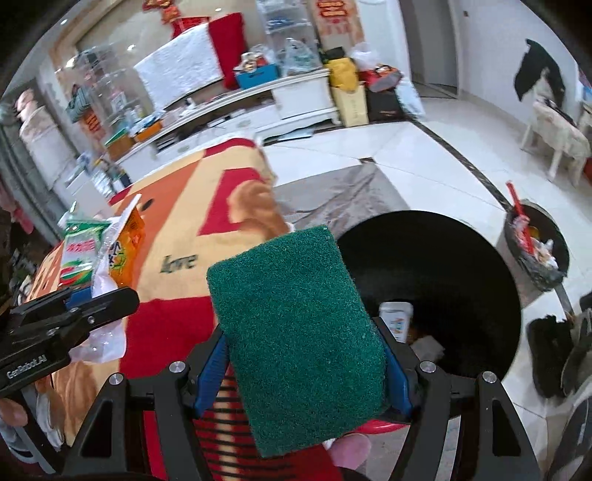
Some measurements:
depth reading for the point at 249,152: 0.385m
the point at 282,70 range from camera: 1.220m
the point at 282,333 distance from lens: 0.095m
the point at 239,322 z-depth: 0.099m
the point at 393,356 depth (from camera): 0.081m
